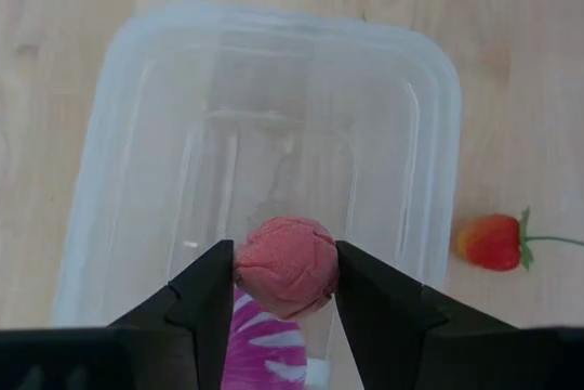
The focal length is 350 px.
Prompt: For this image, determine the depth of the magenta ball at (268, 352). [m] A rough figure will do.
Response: Close to 0.12 meters.

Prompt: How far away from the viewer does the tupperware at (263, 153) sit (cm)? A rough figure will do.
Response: The tupperware at (263, 153) sits about 17 centimeters away.

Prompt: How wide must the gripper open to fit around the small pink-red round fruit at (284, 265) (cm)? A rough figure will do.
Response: My estimate is 3 centimeters.

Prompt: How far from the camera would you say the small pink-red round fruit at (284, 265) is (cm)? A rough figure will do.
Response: The camera is 9 centimeters from the small pink-red round fruit at (284, 265).

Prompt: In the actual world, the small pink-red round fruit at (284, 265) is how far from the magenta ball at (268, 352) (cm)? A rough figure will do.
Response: Estimated: 4 centimeters.

